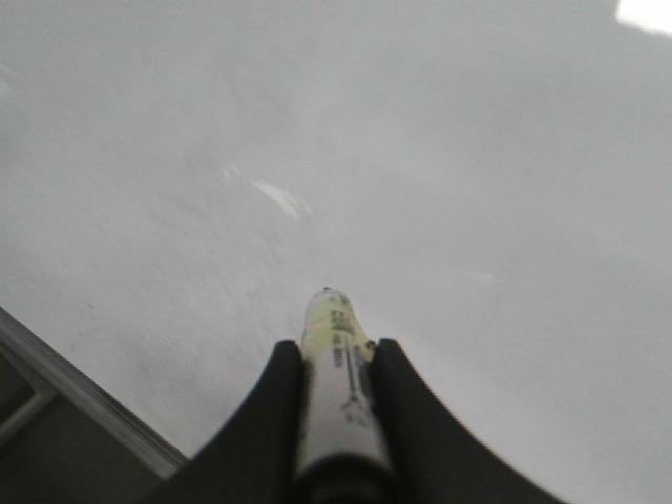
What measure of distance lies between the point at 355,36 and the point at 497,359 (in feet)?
0.54

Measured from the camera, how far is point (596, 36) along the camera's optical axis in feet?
0.67

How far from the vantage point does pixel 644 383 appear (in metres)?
0.20

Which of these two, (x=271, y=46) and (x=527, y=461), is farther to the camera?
(x=271, y=46)

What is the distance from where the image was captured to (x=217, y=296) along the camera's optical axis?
28.6 cm

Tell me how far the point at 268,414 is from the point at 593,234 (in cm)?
17.3

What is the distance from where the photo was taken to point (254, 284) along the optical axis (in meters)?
0.28

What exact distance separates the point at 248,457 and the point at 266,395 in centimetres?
1.8

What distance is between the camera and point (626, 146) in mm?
203

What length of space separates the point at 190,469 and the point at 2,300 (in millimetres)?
366

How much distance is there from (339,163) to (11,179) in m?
0.25

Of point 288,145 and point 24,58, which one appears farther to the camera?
point 24,58

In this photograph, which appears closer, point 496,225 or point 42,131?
point 496,225

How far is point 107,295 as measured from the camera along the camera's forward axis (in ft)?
1.05

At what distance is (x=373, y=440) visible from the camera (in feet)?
0.24

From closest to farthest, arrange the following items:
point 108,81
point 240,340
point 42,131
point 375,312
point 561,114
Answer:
point 561,114 < point 375,312 < point 240,340 < point 108,81 < point 42,131

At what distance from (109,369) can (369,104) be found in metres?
0.23

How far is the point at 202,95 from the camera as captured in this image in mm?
287

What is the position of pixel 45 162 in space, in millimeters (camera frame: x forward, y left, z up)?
(344, 195, 52)

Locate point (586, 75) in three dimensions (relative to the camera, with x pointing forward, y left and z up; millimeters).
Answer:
(208, -99, 66)

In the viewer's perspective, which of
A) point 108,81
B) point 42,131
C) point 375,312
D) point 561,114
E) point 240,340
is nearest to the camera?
point 561,114

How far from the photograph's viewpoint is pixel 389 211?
24.5 cm

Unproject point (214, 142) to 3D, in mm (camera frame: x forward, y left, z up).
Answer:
(285, 69, 54)
